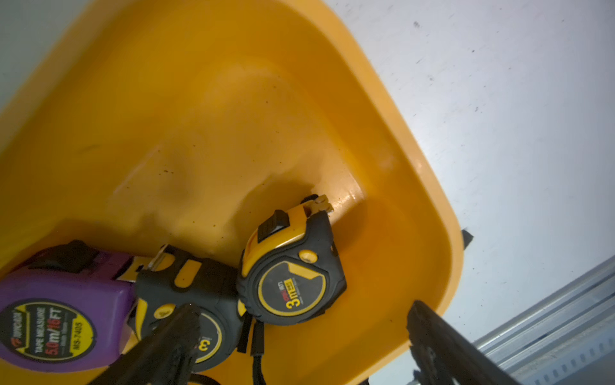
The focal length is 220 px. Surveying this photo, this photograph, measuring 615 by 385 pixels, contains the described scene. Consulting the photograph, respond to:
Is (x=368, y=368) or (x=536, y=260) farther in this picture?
(x=536, y=260)

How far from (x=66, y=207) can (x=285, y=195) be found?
0.12m

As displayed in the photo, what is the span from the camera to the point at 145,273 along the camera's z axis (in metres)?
0.12

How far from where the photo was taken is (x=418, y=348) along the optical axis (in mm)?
88

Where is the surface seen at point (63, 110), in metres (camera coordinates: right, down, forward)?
(-0.077, -0.024, 0.069)

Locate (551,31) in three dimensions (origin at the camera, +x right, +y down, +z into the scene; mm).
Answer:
(146, -87, 127)

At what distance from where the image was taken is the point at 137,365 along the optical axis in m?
0.06

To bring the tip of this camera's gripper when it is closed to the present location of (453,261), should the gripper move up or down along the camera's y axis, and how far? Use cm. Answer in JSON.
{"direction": "up", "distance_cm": 2.4}

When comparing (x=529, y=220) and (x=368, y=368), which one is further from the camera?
(x=529, y=220)

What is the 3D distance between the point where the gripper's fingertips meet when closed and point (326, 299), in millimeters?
36

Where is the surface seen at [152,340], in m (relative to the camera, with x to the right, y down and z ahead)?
(-0.050, 0.046, 0.071)

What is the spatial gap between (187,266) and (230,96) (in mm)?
97

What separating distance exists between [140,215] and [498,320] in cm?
31.6

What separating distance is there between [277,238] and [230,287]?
0.152 ft

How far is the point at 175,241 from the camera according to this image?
14.2 centimetres

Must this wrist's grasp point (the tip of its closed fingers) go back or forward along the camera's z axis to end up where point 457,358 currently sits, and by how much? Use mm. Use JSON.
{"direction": "back", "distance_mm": 28}

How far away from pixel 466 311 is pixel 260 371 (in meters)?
0.19

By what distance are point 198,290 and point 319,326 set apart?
0.248 feet

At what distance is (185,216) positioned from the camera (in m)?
0.14

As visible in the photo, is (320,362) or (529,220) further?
(529,220)

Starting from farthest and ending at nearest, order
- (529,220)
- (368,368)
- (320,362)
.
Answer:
(529,220) → (320,362) → (368,368)

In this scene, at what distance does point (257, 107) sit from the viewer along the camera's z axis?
0.399ft

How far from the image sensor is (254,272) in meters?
0.12

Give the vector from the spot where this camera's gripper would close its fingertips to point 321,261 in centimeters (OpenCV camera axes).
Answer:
(1.0, -1.4, 2.3)

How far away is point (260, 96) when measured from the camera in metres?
0.12

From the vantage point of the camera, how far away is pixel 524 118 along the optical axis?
143 mm

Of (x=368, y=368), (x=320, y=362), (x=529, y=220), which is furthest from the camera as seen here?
(x=529, y=220)
